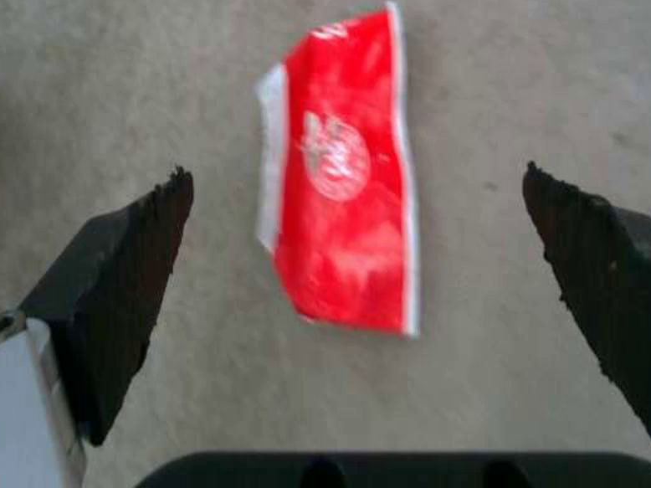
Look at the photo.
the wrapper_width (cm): 9.4
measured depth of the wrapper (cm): 25.1
